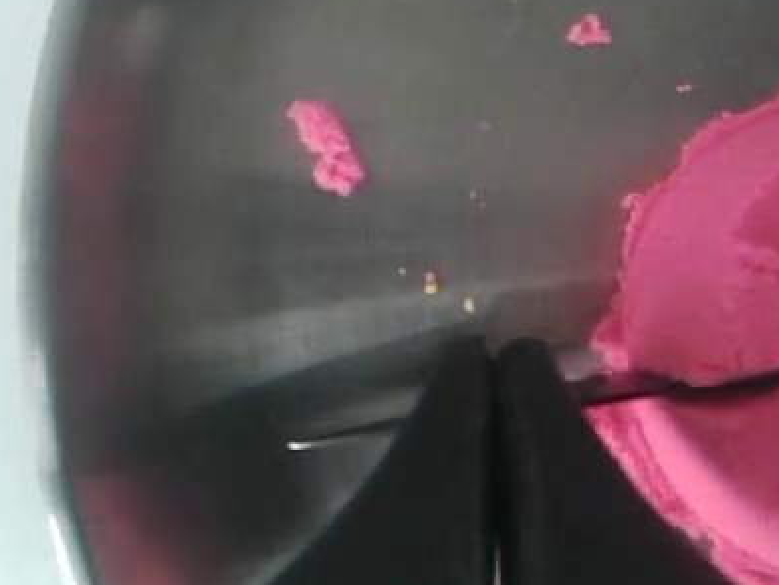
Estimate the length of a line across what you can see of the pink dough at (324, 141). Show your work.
Real size ≈ 1.5 cm
Endpoints: (306, 101), (349, 195)
Size in the image = √((349 - 306)² + (195 - 101)²) = 103 px
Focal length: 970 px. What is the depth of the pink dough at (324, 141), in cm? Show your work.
Depth = focal length × real size / size in the image = 970 × 1.5 / 103 = 14.1 cm
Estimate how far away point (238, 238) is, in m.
0.136
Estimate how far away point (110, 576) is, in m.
0.122
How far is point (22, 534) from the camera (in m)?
0.133
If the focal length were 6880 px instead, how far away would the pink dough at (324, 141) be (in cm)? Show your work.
Depth = focal length × real size / size in the image = 6880 × 1.5 / 103 = 100.2 cm
